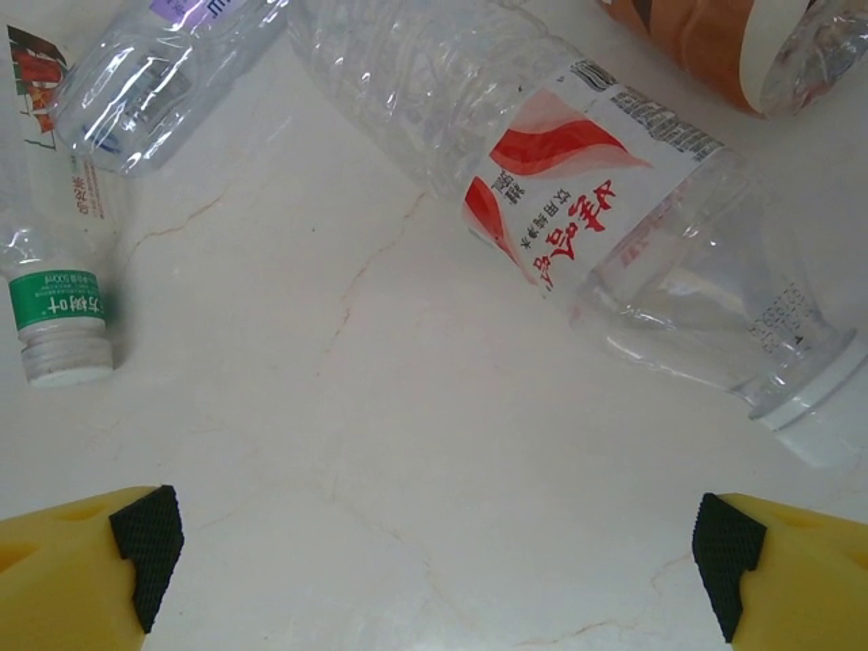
Distance from the jaw tips to the brown-label bottle at <705, 41> along the approach axis in inches?
Answer: 3.7 inches
Moving forward 6 inches along where it's aimed, does the hand stay short of the red-and-white-label bottle at <583, 190>?
Answer: no
Need to know: does aligning with the brown-label bottle at <705, 41> require a leftward move of the jaws?
Answer: no
If I want the jaws centered on the red-and-white-label bottle at <583, 190> vertically in the wrist view, how far up or down do I go in inches?
Answer: up by 1.6 inches
Determine the vertical component, in the gripper camera image, of the brown-label bottle at <705, 41>'s offset from the gripper's pointing line. Report lengths in inches.
Answer: up by 3.0 inches
side-to-side offset of the red-and-white-label bottle at <583, 190> from fingertips
Report lengths in inches.
Answer: right by 1.5 inches
